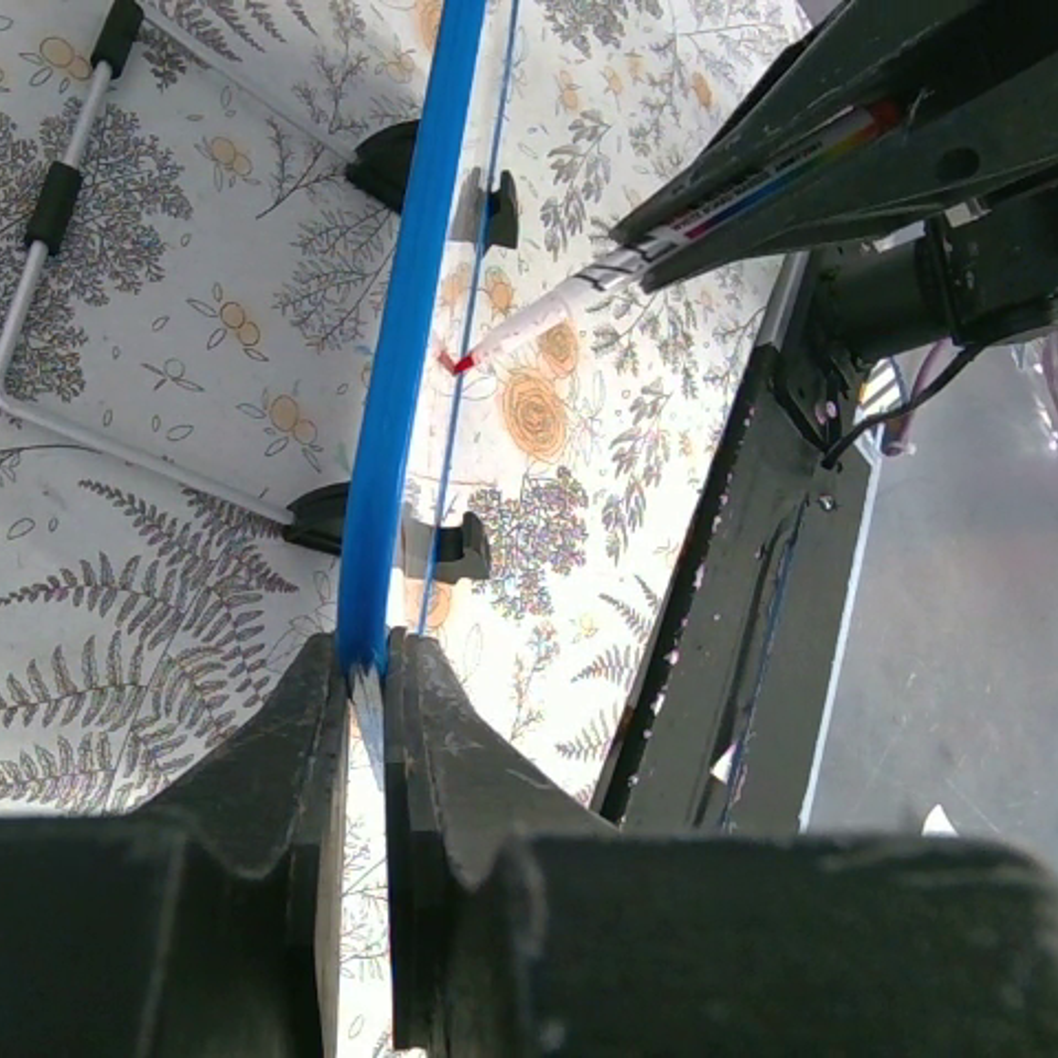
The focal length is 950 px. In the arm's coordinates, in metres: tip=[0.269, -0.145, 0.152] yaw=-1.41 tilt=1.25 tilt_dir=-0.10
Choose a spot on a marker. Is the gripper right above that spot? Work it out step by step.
Marker: pixel (865, 122)
Going straight down, the gripper lands at: (67, 725)
Offset right in the picture ≈ 0.117 m
Offset up in the picture ≈ 0.137 m
Picture right, in the arm's axes = (cos(yaw), sin(yaw)) = (cos(-1.41), sin(-1.41)) = (0.160, -0.987)
Picture up, in the arm's axes = (-sin(yaw), cos(yaw)) = (0.987, 0.160)
Move = offset right · picture right + offset up · picture up = 0.117 · (0.160, -0.987) + 0.137 · (0.987, 0.160) = (0.154, -0.094) m
Target = tip + move = (0.269, -0.145) + (0.154, -0.094) = (0.423, -0.239) m
Distance to move = √(0.154² + (-0.094)²) = 0.180 m
Lined up (within 0.02 m)? 0.180 ≥ 0.02, so no
